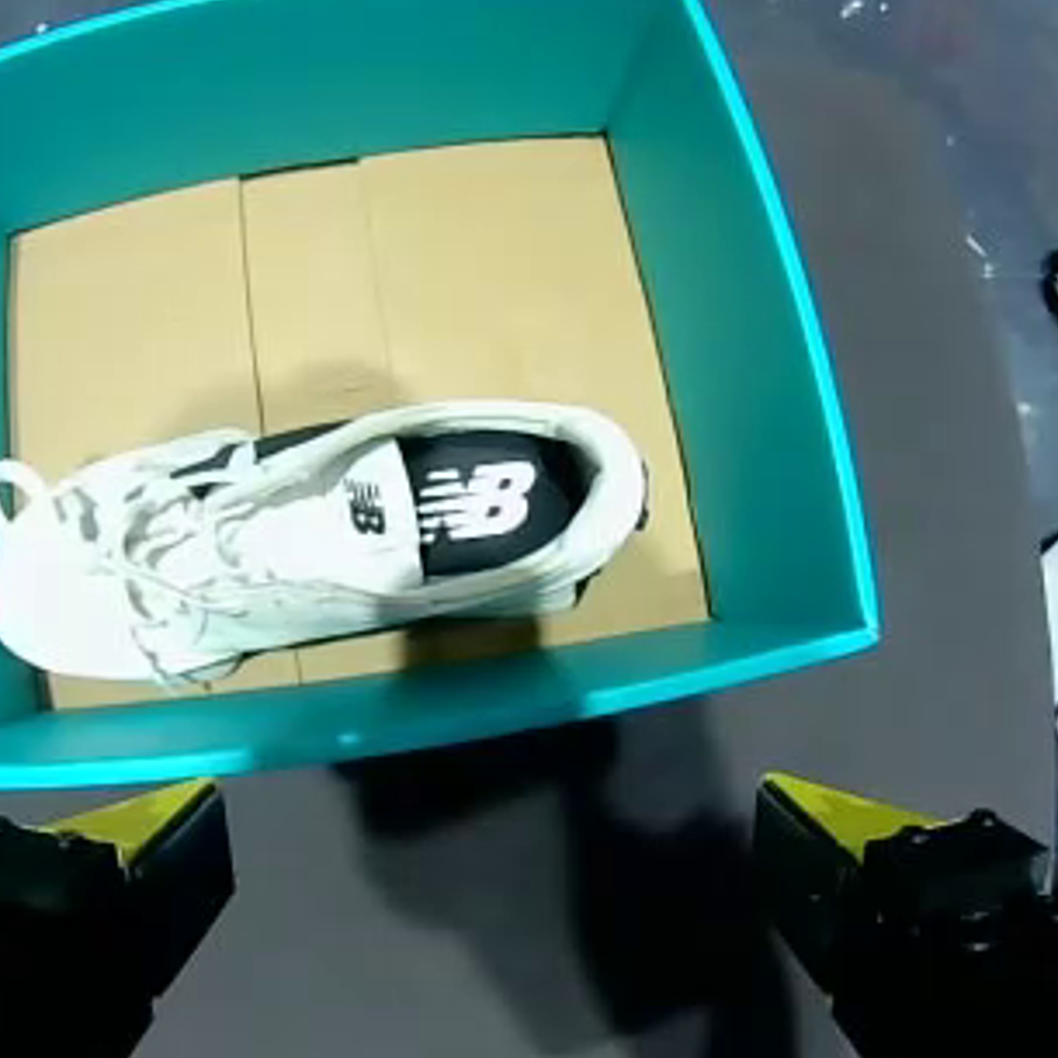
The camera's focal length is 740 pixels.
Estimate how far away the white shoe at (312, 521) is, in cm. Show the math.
Actual size ≈ 7.6 cm
Opposite edges: (300, 432), (329, 639)
Apparent size = √((329 − 300)² + (639 − 432)²) = 209 px
Distance from the camera = focal length × actual size / apparent size = 740 × 7.6 / 209 = 26.9 cm
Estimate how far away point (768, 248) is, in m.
0.26
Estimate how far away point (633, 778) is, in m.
0.36
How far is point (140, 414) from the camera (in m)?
0.34
